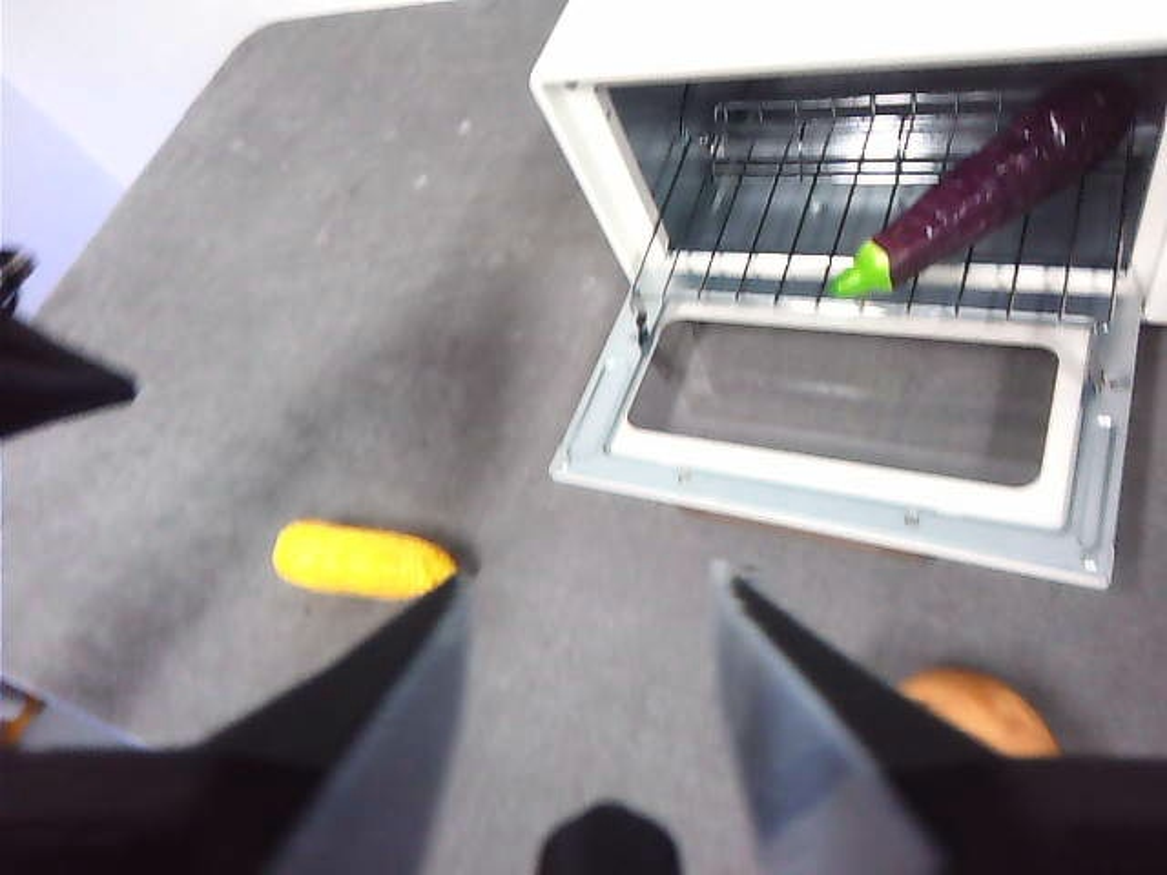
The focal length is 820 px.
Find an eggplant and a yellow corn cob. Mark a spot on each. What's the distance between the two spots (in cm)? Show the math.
Eggplant: at (1080, 119), depth ≈ 38.3 cm
Yellow corn cob: at (325, 556), depth ≈ 52.1 cm
Gap across the image ≈ 45.5 cm
Depth gap = 52.1 - 38.3 = 13.8 cm
Total distance = √(gap across the image² + depth gap²) = √(45.5² + 13.8²) = 47.5 cm
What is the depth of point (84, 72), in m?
1.218
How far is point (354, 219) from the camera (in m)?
0.757
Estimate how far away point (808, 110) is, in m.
0.541
